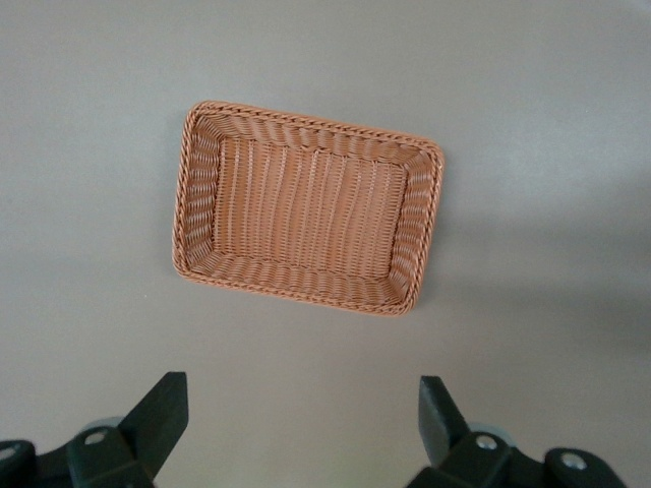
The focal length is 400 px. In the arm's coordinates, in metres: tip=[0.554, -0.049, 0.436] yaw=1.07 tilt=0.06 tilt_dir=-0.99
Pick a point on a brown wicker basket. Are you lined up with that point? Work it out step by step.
Brown wicker basket: pixel (304, 121)
Where the gripper would land: (329, 250)
Gap right in the image ≈ -0.027 m
Gap up in the image ≈ 0.179 m
Image right, in the arm's axes = (cos(yaw), sin(yaw)) = (cos(1.07), sin(1.07)) = (0.480, 0.877)
Image up, in the arm's axes = (-sin(yaw), cos(yaw)) = (-0.877, 0.480)
Move = gap right · image right + gap up · image up = -0.027 · (0.480, 0.877) + 0.179 · (-0.877, 0.480) = (-0.170, 0.062) m
Target = tip + move = (0.554, -0.049) + (-0.170, 0.062) = (0.384, 0.013) m
Distance to move = √((-0.170)² + 0.062²) = 0.181 m
Lined up (within 0.02 m)? 0.181 ≥ 0.02, so no
